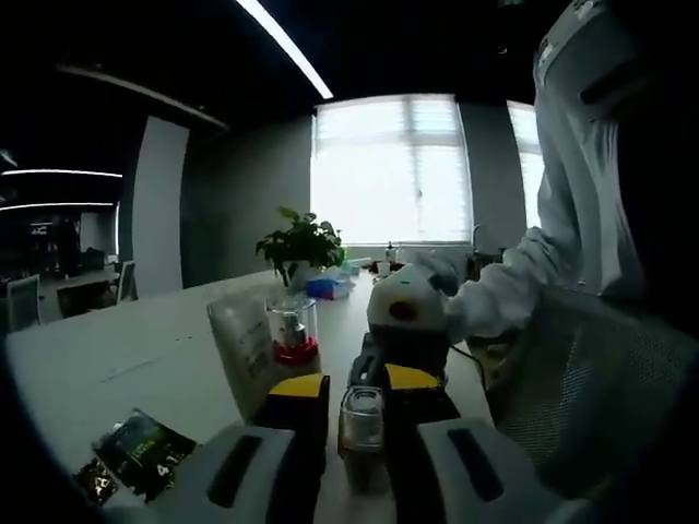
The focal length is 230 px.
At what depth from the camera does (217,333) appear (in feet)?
0.334

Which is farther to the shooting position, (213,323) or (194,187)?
(194,187)

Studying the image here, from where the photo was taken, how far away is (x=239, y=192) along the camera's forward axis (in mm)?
2706

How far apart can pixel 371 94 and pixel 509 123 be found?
1683 millimetres

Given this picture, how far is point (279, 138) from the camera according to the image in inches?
100.47

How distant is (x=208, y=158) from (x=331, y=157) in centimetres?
205.3

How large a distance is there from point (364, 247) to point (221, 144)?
2.668 metres

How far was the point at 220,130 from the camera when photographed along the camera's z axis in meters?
2.640

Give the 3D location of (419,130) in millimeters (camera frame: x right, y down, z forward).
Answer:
(741, -1474, 2217)

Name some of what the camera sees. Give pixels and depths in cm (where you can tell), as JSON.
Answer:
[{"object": "red-collared bottle", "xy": [293, 328], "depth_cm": 17.2}, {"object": "pale tube", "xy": [246, 344], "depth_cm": 11.9}, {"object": "dark sachet", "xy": [137, 448]}, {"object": "white desk", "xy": [131, 371]}, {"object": "potted plant", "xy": [304, 242], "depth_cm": 95.7}, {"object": "white sleeve", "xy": [546, 262]}]

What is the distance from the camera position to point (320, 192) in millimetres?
2580

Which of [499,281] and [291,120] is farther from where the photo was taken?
[291,120]

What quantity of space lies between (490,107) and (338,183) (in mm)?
2100

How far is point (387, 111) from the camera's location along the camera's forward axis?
7.498 feet

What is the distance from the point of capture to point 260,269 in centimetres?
271.5

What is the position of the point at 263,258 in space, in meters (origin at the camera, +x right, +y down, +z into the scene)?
(-1.113, -0.048, 2.713)

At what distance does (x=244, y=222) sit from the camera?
2.708 metres

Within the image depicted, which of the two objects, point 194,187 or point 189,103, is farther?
point 194,187
